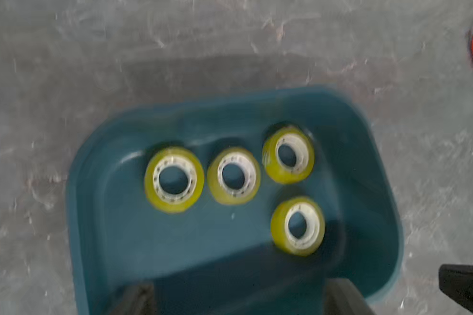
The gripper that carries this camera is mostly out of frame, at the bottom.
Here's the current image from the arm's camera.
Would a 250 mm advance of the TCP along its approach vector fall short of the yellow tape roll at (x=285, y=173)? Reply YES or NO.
NO.
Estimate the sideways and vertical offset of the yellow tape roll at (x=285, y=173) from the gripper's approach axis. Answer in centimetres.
Move the gripper 4.9 cm to the right and 9.0 cm down.
